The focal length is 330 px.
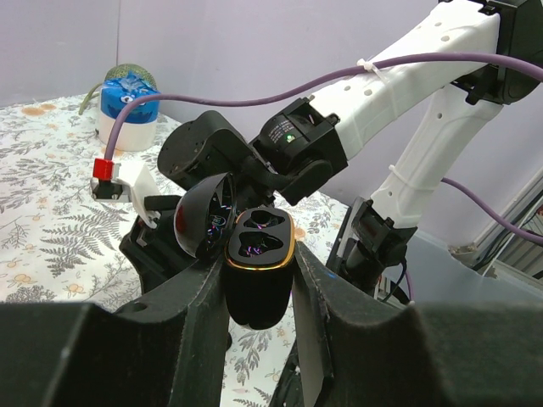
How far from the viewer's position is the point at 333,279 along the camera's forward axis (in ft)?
0.319

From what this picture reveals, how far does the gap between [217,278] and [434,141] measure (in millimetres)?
401

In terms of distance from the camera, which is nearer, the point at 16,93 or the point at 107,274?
the point at 107,274

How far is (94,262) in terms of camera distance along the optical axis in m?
0.442

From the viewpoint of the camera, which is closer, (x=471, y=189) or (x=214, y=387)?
(x=214, y=387)

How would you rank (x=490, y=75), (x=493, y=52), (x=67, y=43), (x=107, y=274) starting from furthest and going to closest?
1. (x=67, y=43)
2. (x=107, y=274)
3. (x=490, y=75)
4. (x=493, y=52)

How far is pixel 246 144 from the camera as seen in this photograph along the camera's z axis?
29.6cm

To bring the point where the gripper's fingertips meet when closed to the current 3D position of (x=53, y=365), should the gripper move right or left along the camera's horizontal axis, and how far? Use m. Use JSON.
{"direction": "left", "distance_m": 0.018}

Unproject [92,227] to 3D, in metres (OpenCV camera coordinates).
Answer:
(-0.255, 0.031, 0.487)

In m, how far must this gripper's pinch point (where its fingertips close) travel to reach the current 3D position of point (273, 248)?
0.023

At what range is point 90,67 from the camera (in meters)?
0.843

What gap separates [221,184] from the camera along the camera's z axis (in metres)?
0.130

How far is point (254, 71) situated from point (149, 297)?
77.8 cm

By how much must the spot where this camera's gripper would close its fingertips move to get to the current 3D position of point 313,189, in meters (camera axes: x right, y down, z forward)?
(0.048, -0.034, 0.172)

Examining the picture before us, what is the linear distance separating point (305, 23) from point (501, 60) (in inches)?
18.80

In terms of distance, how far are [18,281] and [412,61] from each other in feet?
1.604

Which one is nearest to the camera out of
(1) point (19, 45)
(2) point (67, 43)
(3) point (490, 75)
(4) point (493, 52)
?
(4) point (493, 52)

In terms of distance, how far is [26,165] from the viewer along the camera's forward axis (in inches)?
21.71

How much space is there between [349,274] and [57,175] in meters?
0.521

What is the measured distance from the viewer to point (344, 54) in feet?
2.273

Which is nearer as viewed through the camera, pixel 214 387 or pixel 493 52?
pixel 214 387

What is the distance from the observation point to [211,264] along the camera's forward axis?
109mm

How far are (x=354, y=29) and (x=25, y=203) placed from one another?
2.182ft

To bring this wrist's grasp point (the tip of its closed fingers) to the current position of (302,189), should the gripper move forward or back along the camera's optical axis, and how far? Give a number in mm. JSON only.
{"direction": "forward", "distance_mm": 167}

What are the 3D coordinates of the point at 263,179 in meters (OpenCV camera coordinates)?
(-0.001, -0.025, 0.309)

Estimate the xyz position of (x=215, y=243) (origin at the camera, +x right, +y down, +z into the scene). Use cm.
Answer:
(-1.8, 1.3, 11.8)

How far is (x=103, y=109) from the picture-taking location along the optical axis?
64.0 centimetres
